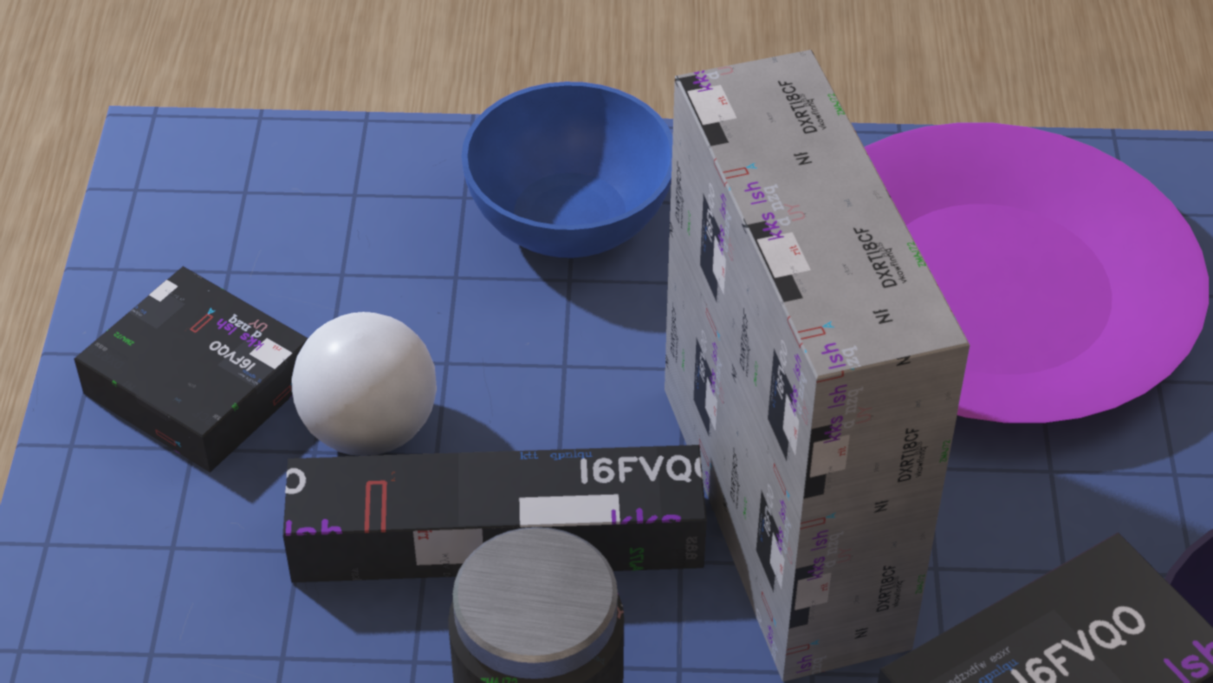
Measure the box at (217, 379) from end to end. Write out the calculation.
True size ≈ 8.8 cm
Endpoints: (120, 319), (272, 413)
Apparent size = √((272 - 120)² + (413 - 319)²) = 179 px
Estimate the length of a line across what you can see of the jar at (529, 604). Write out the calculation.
True size ≈ 6.7 cm
Endpoints: (450, 604), (621, 604)
Apparent size = 621 - 450 = 171 px
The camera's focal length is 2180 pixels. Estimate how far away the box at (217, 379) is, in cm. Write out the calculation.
Depth = focal length · true size / apparent size = 2180 · 8.8 / 179 = 107.2 cm
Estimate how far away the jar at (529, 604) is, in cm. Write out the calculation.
Depth = focal length · true size / apparent size = 2180 · 6.7 / 171 = 85.4 cm
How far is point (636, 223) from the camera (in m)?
1.08
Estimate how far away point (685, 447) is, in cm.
98.5
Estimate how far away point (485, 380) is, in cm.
106.1
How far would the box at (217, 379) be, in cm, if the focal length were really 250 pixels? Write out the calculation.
Depth = focal length · true size / apparent size = 250 · 8.8 / 179 = 12.3 cm
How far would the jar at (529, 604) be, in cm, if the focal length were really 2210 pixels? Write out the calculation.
Depth = focal length · true size / apparent size = 2210 · 6.7 / 171 = 86.6 cm
